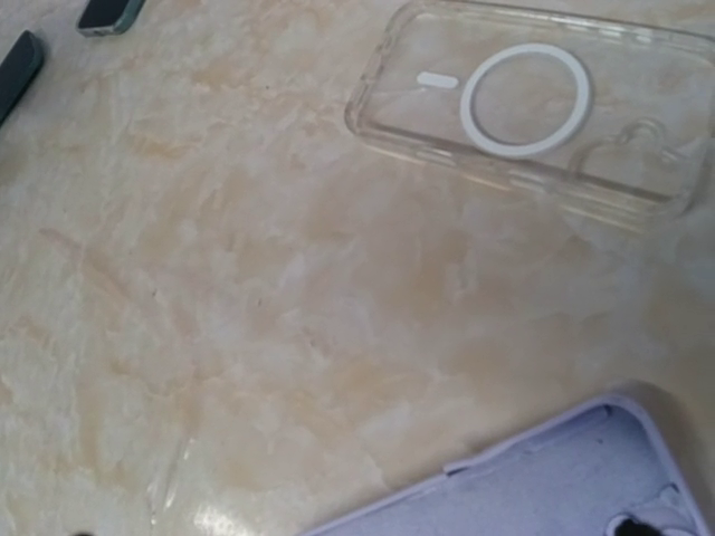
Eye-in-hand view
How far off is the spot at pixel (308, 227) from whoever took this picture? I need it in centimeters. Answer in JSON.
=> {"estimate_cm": 26}
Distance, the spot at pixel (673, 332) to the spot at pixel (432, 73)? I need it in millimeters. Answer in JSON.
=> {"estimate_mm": 151}
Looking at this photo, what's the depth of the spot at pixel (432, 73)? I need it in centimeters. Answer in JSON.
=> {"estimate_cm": 25}
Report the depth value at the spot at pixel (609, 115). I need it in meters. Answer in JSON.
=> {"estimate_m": 0.21}
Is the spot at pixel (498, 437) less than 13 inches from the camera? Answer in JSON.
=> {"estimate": true}
